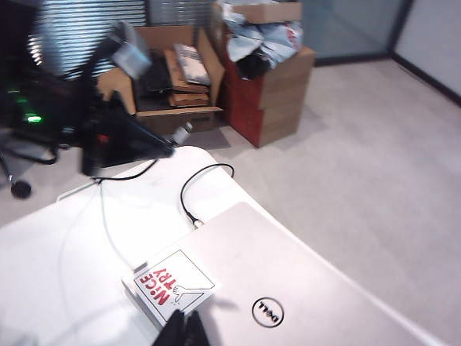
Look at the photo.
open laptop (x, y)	Not in this picture.
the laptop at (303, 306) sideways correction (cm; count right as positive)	+10.8
